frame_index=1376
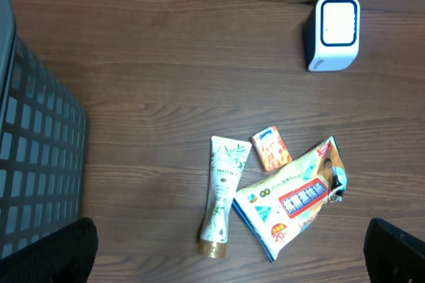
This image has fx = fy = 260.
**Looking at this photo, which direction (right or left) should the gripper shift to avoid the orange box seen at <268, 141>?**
left

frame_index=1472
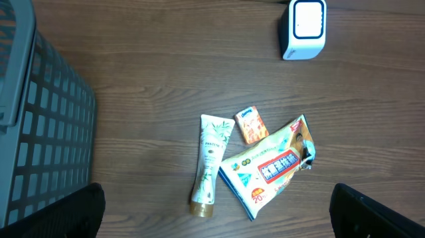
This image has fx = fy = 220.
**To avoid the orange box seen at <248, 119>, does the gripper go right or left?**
left

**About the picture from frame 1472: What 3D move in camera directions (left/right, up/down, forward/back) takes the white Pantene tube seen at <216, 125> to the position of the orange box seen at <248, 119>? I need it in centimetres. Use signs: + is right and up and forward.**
(7.3, 1.5, 0.2)

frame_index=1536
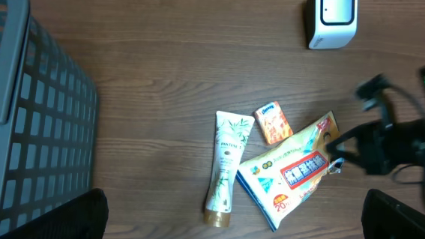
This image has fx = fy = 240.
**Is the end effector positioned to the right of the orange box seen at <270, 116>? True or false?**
False.

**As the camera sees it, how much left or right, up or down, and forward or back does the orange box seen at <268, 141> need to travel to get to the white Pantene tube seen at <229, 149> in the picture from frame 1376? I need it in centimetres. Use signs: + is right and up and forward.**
(-7.3, -1.5, -0.3)

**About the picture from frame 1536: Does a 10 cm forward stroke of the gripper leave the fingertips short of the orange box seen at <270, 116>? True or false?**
True.

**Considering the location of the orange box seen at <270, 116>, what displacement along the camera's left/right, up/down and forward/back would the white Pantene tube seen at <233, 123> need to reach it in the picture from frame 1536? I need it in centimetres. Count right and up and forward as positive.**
(7.3, 1.5, 0.3)

